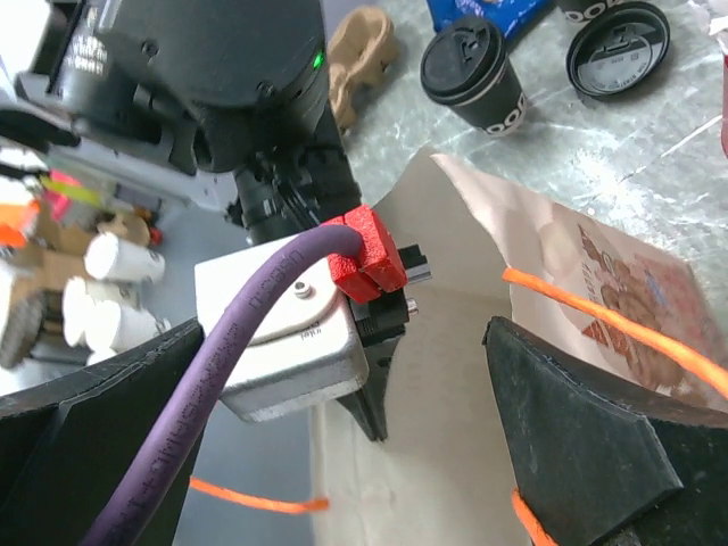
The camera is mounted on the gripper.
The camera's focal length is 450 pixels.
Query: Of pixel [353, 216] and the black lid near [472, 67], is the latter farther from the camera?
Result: Yes.
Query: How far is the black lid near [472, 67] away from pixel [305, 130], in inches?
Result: Roughly 12 inches.
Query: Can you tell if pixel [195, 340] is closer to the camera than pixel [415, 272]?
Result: Yes.
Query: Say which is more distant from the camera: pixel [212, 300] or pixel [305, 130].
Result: Pixel [305, 130].
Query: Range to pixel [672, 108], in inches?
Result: Roughly 16 inches.
